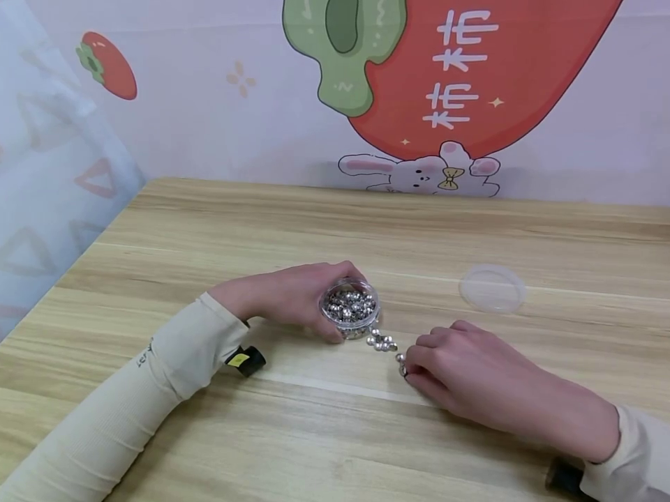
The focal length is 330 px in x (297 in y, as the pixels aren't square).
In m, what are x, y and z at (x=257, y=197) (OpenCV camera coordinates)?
(-0.133, -0.101, 0.561)

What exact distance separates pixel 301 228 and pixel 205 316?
0.242 m

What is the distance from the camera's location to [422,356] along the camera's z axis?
290 mm

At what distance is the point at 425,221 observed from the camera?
49.2 centimetres

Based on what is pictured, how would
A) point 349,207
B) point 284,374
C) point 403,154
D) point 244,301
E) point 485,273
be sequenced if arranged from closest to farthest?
point 244,301, point 284,374, point 485,273, point 403,154, point 349,207

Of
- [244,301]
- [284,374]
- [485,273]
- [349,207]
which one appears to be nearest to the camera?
[244,301]

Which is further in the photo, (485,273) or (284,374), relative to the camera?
(485,273)

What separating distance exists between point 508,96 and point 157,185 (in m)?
0.579

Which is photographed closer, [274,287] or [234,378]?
[274,287]

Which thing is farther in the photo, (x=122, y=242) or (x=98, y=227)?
(x=98, y=227)

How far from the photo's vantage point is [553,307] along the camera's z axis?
0.387 m

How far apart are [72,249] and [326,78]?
0.482m

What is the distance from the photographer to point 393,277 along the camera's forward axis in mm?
433

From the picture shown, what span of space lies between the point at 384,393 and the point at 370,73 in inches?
15.74

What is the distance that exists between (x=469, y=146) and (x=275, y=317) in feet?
1.152

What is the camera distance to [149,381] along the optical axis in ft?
0.898

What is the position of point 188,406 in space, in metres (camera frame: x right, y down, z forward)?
(-0.151, 0.178, 0.339)

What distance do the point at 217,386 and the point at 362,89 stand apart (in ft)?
1.376

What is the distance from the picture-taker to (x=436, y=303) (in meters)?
0.406

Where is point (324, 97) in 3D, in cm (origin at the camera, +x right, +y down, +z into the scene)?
(-1.3, -22.0, 42.3)

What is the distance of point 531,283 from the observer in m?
0.407

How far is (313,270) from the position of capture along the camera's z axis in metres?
0.358

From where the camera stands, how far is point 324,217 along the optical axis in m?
0.516
